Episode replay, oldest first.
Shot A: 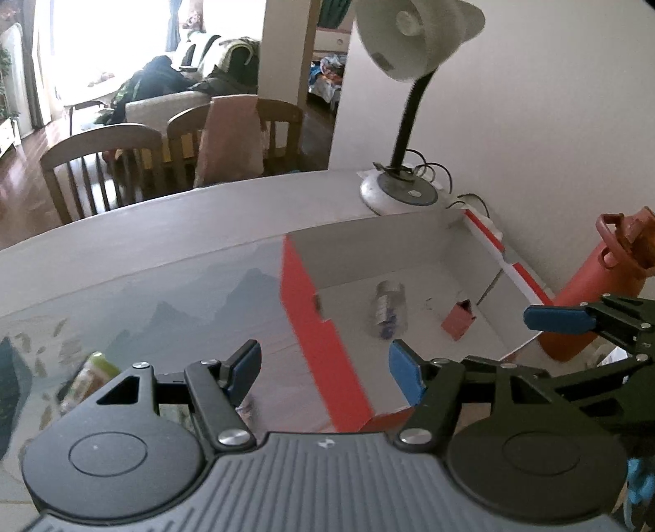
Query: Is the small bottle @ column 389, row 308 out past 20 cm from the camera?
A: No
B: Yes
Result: B
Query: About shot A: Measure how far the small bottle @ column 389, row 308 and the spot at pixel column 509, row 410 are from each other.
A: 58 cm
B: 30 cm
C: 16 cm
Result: B
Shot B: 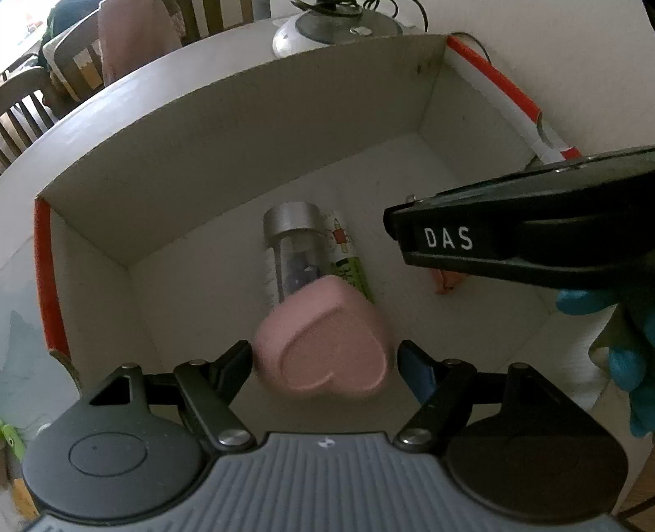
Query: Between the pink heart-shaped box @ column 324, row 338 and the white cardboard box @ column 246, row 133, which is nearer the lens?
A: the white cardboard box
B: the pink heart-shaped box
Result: B
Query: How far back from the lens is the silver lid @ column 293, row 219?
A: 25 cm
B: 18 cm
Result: B
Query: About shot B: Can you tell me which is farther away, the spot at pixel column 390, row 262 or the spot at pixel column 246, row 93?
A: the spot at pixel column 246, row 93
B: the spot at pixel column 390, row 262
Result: B
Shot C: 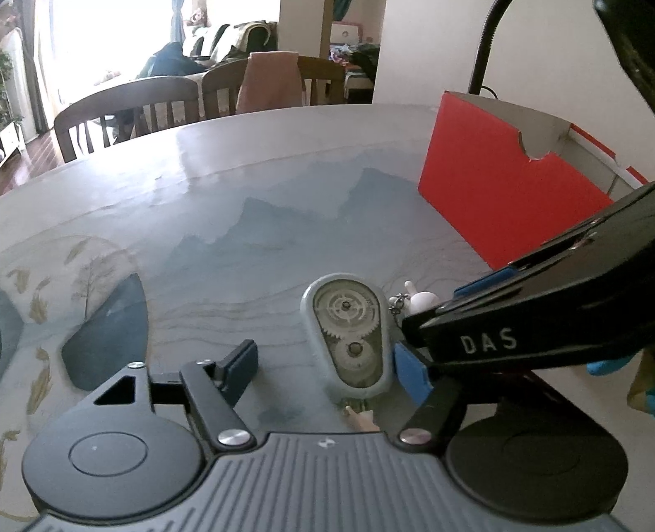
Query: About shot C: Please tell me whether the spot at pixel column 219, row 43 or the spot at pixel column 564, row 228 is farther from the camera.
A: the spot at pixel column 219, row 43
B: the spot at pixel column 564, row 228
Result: A
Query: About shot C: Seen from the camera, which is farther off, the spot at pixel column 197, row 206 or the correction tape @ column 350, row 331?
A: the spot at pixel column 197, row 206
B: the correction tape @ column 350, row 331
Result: A
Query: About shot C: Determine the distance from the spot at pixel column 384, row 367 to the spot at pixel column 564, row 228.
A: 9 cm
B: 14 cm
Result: B
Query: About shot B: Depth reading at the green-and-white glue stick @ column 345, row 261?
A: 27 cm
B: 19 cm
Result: B
